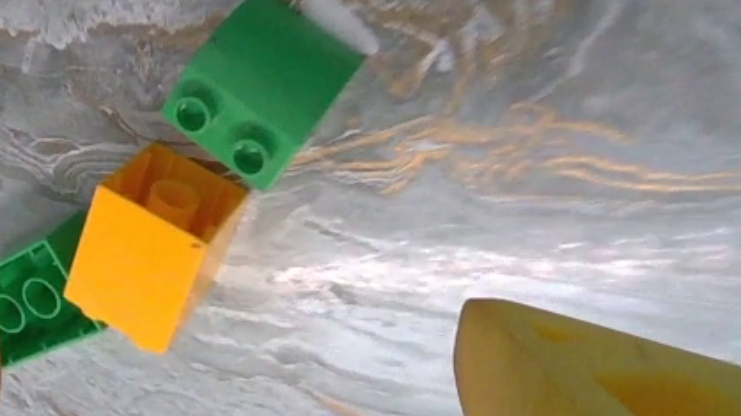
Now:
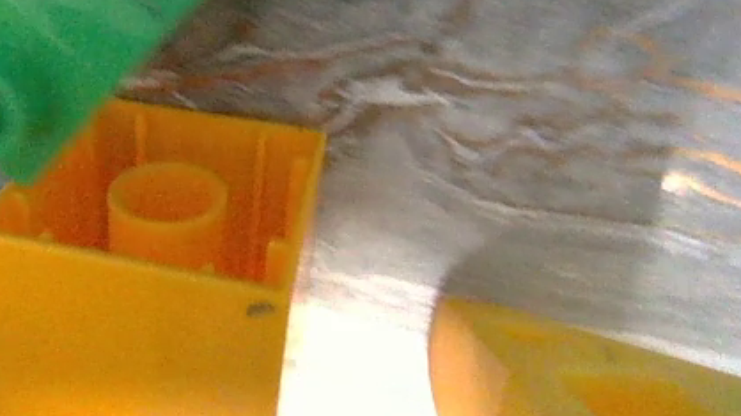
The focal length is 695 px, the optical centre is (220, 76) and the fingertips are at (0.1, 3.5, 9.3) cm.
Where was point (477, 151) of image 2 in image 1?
[474, 170]
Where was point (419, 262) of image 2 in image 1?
[457, 233]
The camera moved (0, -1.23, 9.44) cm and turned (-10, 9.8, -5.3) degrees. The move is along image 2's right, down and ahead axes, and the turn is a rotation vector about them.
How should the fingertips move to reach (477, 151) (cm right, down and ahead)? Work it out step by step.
In image 1: (474, 170)
Lens distortion: small
Corrected for the turn = (474, 170) rotated by (10, -9.8, 5.3) degrees = (340, 63)
Shift in x = 340 - 477 = -137 px
Pixels from centre = 340 - 220 = 120 px
Depth = (focal length * move right - pixels from centre * move ahead) / shift = (695 * 0 - 120 * 9.44) / (-137) = (0 - 1132.8) / (-137) = -1132.8 / (-137) = 8.3 cm
Right of the camera = (x - centre x) * depth / focal length = (477 - 220) * 8.3 / 695 = 3.1 cm
Down from the camera = (y - centre y) * depth / focal length = (151 - 76) * 8.3 / 695 = 0.9 cm
From the fingertips = (right, down, depth) - fingertips = (3.1, 0.9, 8.3) - (0.1, 3.5, 9.3) = (3.0, -2.6, -1.0) cm
If I closed now, would that point be between the fingertips? no
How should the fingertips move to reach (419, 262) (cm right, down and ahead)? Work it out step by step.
In image 1: (457, 233)
Lens distortion: small
Corrected for the turn = (457, 233) rotated by (10, -9.8, 5.3) degrees = (317, 120)
Shift in y = 120 - 262 = -142 px
Pixels from centre = 120 - 76 = 44 px
Depth = (focal length * move down - pixels from centre * move ahead) / shift = (695 * (-1.23) - 44 * 9.44) / (-142) = (-854.85 - 415.36) / (-142) = -1270.21 / (-142) = 8.9 cm
Right of the camera = (x - centre x) * depth / focal length = (419 - 220) * 8.9 / 695 = 2.5 cm
Down from the camera = (y - centre y) * depth / focal length = (262 - 76) * 8.9 / 695 = 2.4 cm
From the fingertips = (right, down, depth) - fingertips = (2.5, 2.4, 8.9) - (0.1, 3.5, 9.3) = (2.4, -1.1, -0.4) cm
If I closed now, would that point be between the fingertips? maybe
